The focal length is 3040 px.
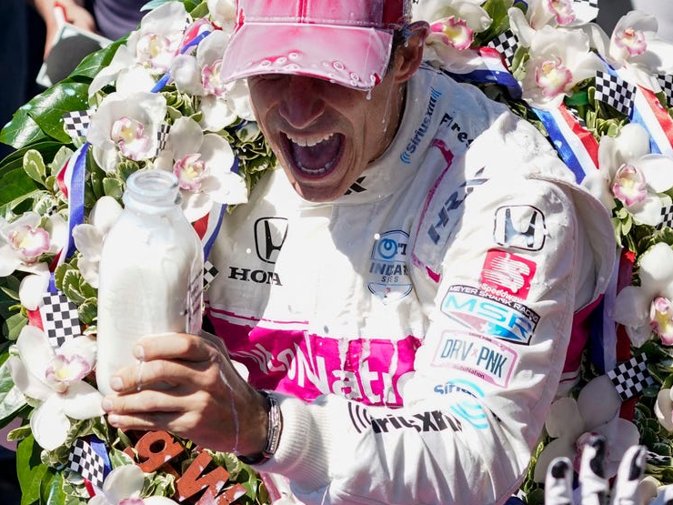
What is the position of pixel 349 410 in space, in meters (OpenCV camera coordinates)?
(0.02, 0.25, 4.76)

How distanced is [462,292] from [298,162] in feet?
1.33

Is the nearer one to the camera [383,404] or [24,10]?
[383,404]

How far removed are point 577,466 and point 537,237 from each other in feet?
2.60

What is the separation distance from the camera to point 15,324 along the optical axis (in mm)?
6104

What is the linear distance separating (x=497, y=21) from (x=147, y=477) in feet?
4.23

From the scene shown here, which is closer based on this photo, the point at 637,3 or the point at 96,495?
the point at 96,495

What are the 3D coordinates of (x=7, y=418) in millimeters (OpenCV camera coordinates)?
(-646, 325, 5972)

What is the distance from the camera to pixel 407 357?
557 centimetres

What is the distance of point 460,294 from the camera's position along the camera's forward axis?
16.7 ft

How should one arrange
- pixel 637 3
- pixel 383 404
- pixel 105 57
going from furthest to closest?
pixel 637 3 > pixel 105 57 > pixel 383 404

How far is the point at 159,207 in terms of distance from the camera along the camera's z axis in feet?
14.9

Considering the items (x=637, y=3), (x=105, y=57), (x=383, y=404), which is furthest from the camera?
(x=637, y=3)

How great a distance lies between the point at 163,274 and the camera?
4570 mm

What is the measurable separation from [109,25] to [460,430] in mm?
3878

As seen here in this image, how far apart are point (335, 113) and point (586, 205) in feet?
1.88

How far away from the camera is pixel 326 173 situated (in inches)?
208

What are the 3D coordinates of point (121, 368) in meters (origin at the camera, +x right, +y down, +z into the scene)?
(-0.33, 0.18, 4.61)

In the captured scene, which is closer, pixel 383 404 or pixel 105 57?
pixel 383 404

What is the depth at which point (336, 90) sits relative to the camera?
5.14m

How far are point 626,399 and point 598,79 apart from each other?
0.74 metres

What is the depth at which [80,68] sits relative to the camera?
22.0ft

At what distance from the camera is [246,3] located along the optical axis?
208 inches
